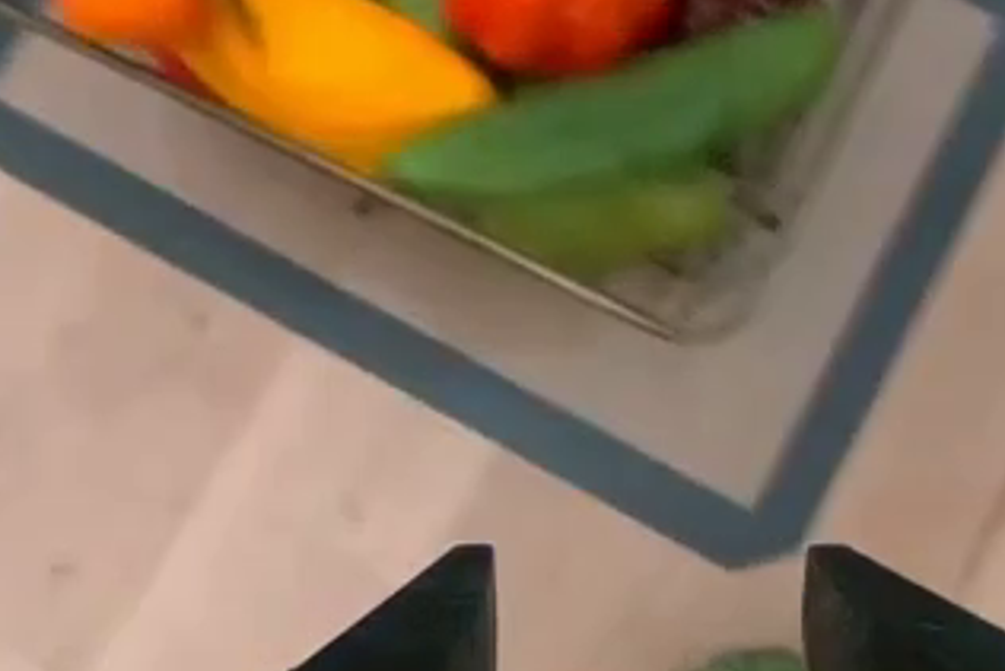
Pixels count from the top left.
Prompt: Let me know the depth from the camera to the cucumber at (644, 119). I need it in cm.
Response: 33.1

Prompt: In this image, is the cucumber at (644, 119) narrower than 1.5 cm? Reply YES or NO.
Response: NO.

